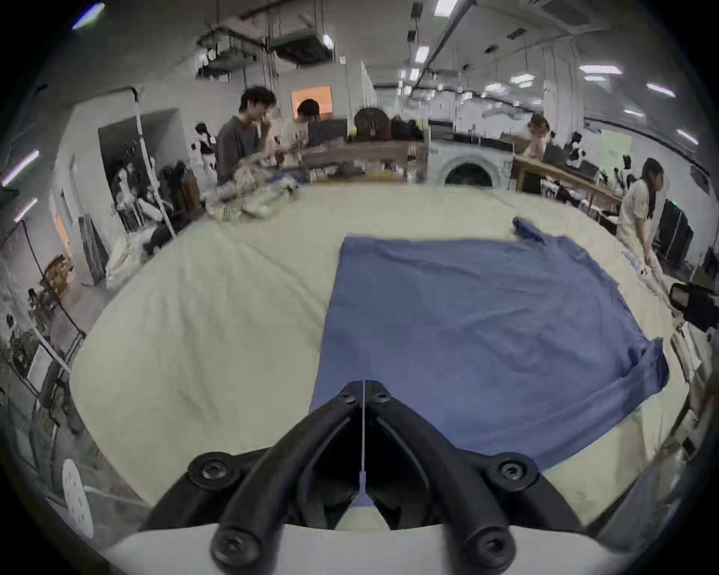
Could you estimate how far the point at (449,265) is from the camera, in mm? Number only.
357
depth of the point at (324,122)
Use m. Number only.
1.191
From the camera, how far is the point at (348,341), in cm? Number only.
25.1
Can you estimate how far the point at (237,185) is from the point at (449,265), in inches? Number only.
29.0
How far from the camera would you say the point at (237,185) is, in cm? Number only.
62.9
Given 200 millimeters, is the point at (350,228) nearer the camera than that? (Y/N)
N
